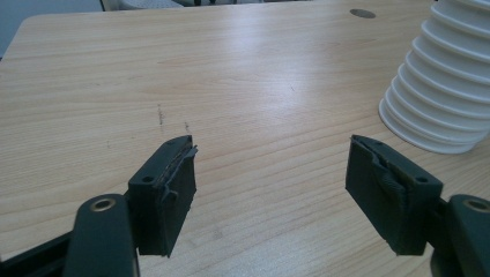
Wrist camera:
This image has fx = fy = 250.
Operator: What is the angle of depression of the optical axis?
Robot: about 45 deg
